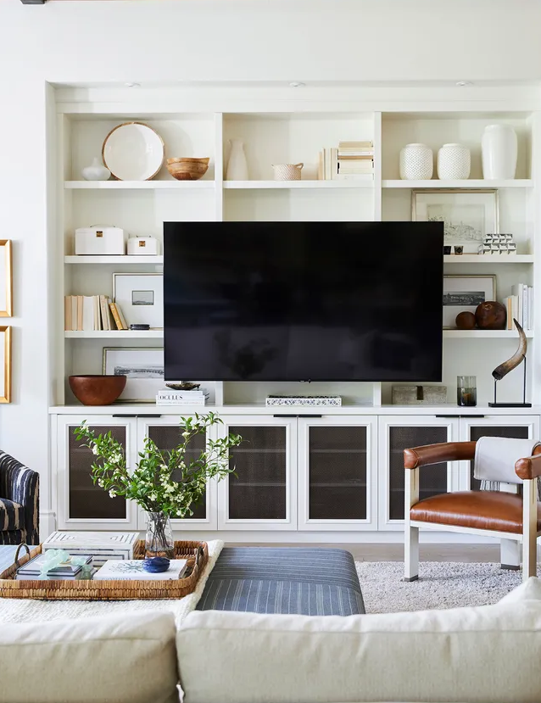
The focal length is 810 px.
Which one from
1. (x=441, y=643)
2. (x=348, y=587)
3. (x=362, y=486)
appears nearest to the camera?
(x=441, y=643)

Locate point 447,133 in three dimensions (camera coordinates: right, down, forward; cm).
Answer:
(115, -142, 529)

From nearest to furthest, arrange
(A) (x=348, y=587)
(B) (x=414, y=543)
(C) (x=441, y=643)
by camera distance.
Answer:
(C) (x=441, y=643) < (A) (x=348, y=587) < (B) (x=414, y=543)

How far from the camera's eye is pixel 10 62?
16.2ft

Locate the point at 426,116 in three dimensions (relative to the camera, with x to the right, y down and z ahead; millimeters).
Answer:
(1004, -1507, 5198)

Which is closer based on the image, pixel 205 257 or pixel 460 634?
pixel 460 634

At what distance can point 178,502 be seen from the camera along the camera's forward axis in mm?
2838

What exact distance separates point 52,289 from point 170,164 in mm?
1072

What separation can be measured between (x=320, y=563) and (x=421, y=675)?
1726mm

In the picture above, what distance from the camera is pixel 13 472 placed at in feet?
13.5

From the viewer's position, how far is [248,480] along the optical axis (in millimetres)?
4897

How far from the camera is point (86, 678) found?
1.21 meters

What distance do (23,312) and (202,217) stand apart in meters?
1.29

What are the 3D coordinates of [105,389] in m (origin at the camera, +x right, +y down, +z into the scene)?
(-1.01, 0.23, 4.99)

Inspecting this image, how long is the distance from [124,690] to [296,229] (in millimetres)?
3968

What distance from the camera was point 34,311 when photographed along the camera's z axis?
16.3ft

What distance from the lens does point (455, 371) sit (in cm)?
529

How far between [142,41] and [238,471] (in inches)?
104

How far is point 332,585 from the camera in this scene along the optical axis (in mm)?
2639

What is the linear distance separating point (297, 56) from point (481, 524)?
2.92 metres

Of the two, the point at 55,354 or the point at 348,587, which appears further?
the point at 55,354

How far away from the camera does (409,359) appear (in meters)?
4.95
